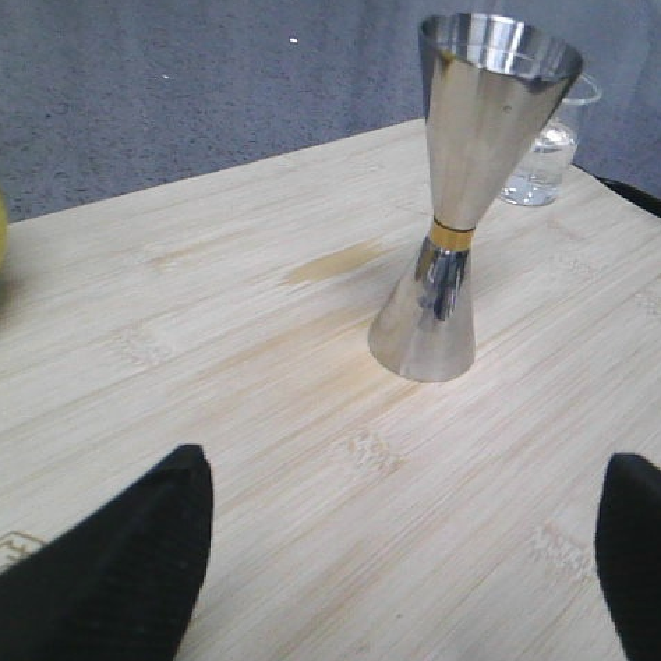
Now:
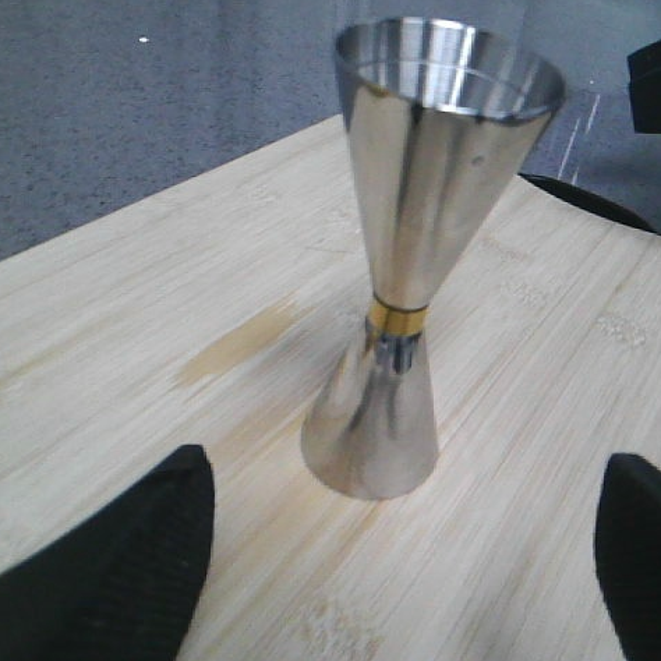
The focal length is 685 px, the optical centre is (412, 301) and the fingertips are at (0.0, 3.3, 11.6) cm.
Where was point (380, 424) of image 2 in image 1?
[427, 320]
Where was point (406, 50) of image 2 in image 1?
[473, 38]
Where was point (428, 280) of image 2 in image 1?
[473, 205]
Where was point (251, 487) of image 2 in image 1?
[327, 355]
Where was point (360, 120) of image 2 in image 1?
[435, 83]
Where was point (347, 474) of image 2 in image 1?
[399, 358]
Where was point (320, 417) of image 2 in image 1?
[383, 314]
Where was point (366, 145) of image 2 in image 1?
[436, 99]
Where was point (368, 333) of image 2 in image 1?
[426, 247]
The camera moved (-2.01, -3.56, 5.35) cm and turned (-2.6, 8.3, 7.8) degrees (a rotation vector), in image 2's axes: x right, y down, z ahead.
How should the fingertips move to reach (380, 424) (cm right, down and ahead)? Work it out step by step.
Same point in image 1: (427, 320)
Lens distortion: small
With the camera's turn undone = (427, 320) rotated by (2.6, -8.3, -7.8) degrees = (328, 294)
Parallax in y = 294 - 424 = -130 px
Pixels from centre = 294 - 301 = -7 px
Depth = (focal length * move down - pixels from centre * move ahead) / parallax = (685 * (-3.56) - (-7) * 5.35) / (-130) = (-2438.6 - (-37.45)) / (-130) = -2401.15 / (-130) = 18.5 cm
Right of the camera = (x - centre x) * depth / focal length = (380 - 412) * 18.5 / 685 = -0.9 cm
Down from the camera = (y - centre y) * depth / focal length = (424 - 301) * 18.5 / 685 = 3.3 cm
Offset = (right, down, depth) - fingertips = (-0.9, 3.3, 18.5) - (0.0, 3.3, 11.6) = (-0.9, 0.0, 6.9) cm
Between the fingers? no
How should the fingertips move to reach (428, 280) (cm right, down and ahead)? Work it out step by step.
Same point in image 1: (473, 205)
Lens distortion: small
With the camera's turn undone = (473, 205) rotated by (2.6, -8.3, -7.8) degrees = (358, 173)
Parallax in y = 173 - 280 = -107 px
Pixels from centre = 173 - 301 = -128 px
Depth = (focal length * move down - pixels from centre * move ahead) / parallax = (685 * (-3.56) - (-128) * 5.35) / (-107) = (-2438.6 - (-684.8)) / (-107) = -1753.8 / (-107) = 16.4 cm
Right of the camera = (x - centre x) * depth / focal length = (428 - 412) * 16.4 / 685 = 0.4 cm
Down from the camera = (y - centre y) * depth / focal length = (280 - 301) * 16.4 / 685 = -0.5 cm
Offset = (right, down, depth) - fingertips = (0.4, -0.5, 16.4) - (0.0, 3.3, 11.6) = (0.4, -3.8, 4.8) cm
Between the fingers? no
